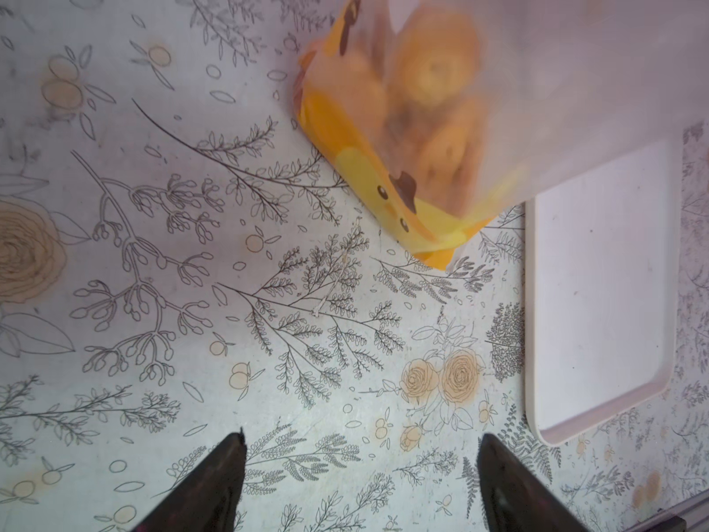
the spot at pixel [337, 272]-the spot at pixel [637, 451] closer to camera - The spot at pixel [337, 272]
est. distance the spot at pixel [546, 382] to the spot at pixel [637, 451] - 22 cm
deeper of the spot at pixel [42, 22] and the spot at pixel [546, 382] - The spot at pixel [546, 382]
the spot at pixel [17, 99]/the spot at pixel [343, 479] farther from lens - The spot at pixel [343, 479]
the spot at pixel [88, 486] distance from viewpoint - 14 cm
